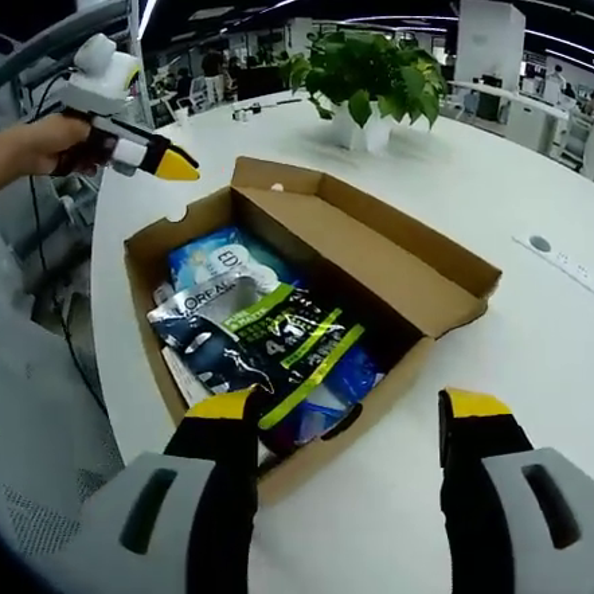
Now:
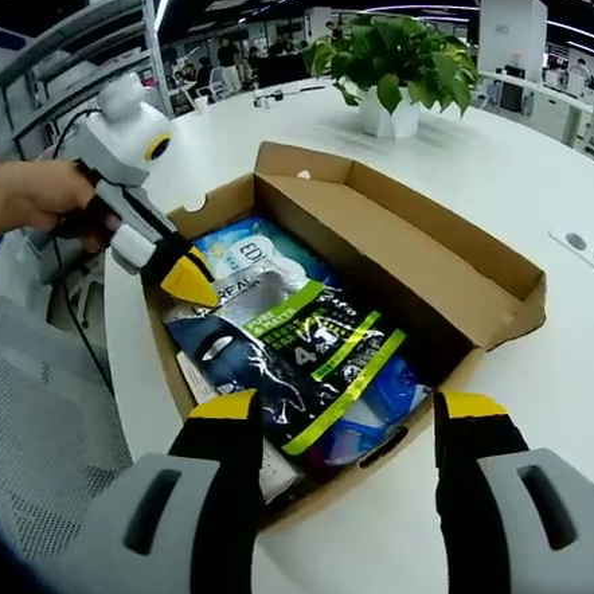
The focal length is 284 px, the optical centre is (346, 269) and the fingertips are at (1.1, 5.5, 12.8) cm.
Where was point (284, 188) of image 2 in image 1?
[258, 201]
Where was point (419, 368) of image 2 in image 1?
[376, 358]
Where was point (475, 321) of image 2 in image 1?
[427, 315]
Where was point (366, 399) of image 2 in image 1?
[328, 384]
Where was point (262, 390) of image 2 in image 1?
[238, 377]
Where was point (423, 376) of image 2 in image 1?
[380, 365]
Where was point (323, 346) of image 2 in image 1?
[292, 339]
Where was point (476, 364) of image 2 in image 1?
[426, 351]
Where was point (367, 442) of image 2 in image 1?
[331, 423]
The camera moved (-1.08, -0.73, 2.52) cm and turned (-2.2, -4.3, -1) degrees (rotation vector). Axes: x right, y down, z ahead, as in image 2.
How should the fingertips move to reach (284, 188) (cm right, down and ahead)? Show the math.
Match in image 1: (258, 201)
Lens distortion: small
Corrected for the turn = (258, 201) rotated by (2.2, 4.3, 1) degrees = (281, 190)
Shift in x = 281 − 284 = -3 px, too small to triangulate
Depth by eye ≈ 27.3 cm
Right of the camera ≈ -6.3 cm
Down from the camera ≈ -8.1 cm
From the fingertips = (right, down, depth) − fingertips = (-6.3, -8.1, 27.3) − (1.1, 5.5, 12.8) = (-7.4, -13.6, 14.5) cm
Would closing now pinch that exact spot? no
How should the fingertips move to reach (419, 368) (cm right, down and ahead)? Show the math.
Match in image 1: (376, 358)
Lens distortion: too large to triangulate
Depth by eye ≈ 17.8 cm
Right of the camera ≈ 4.9 cm
Down from the camera ≈ 6.7 cm
From the fingertips = (right, down, depth) − fingertips = (4.9, 6.7, 17.8) − (1.1, 5.5, 12.8) = (3.8, 1.2, 5.0) cm
Would closing now pinch that exact spot? no
